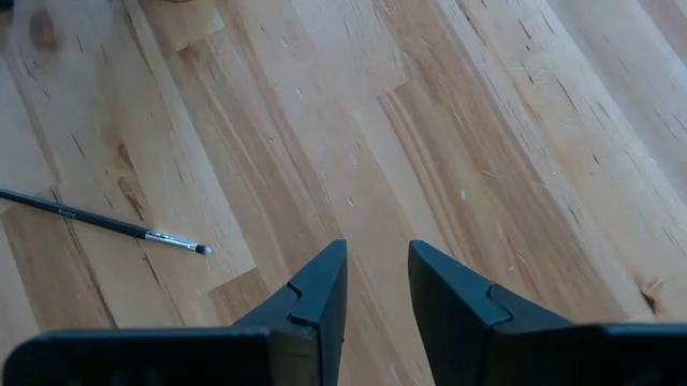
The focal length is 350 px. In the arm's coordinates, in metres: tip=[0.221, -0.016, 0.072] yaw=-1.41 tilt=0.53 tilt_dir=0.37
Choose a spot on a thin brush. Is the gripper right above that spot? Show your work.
Thin brush: pixel (125, 228)
Spot straight below the gripper: (388, 251)
Offset right in the image: about -0.154 m
Offset up in the image: about 0.012 m
Image right, in the arm's axes = (cos(yaw), sin(yaw)) = (cos(-1.41), sin(-1.41)) = (0.160, -0.987)
Image up, in the arm's axes = (-sin(yaw), cos(yaw)) = (0.987, 0.160)
Move = offset right * image right + offset up * image up = -0.154 * (0.160, -0.987) + 0.012 * (0.987, 0.160) = (-0.013, 0.154) m
New position = tip + move = (0.221, -0.016) + (-0.013, 0.154) = (0.208, 0.138) m
Length of the move = sqrt((-0.013)^2 + 0.154^2) = 0.155 m
Lined up (within 0.02 m)? 0.155 >= 0.02, so no
